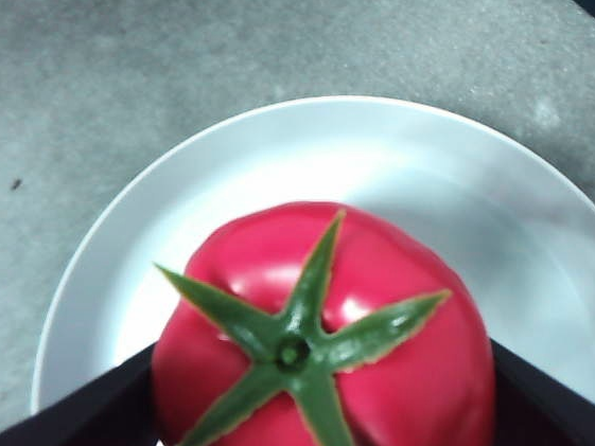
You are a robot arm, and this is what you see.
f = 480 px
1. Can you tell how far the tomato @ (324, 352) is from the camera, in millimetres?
89 mm
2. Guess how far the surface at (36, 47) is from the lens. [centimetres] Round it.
19 cm
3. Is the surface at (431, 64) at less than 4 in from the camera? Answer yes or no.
no
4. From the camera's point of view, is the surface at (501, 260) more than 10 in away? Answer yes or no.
no
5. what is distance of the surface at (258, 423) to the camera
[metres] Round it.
0.09 m
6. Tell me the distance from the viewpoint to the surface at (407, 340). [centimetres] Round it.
9 cm
